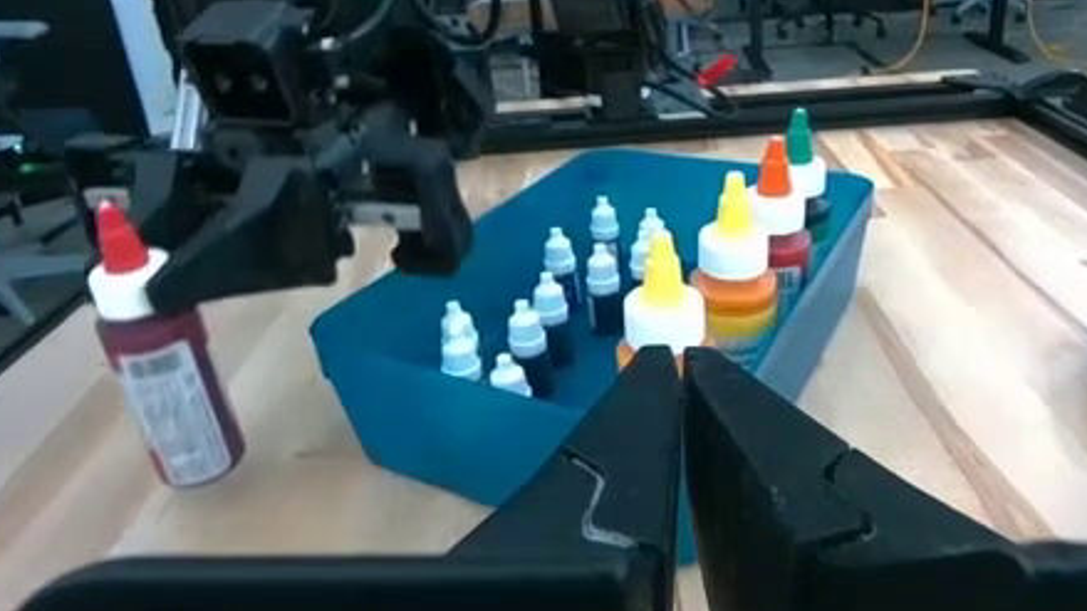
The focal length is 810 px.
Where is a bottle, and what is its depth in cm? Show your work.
Location: (154, 345)
Endpoints: (101, 205), (211, 481)
Apparent size = sqrt((211 - 101)^2 + (481 - 205)^2) = 297 px
Physical size ≈ 11.4 cm
Depth = focal length * physical size / apparent size = 810 * 11.4 / 297 = 31.1 cm
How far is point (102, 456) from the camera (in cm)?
36.5
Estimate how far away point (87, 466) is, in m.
0.360
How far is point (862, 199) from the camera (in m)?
0.415
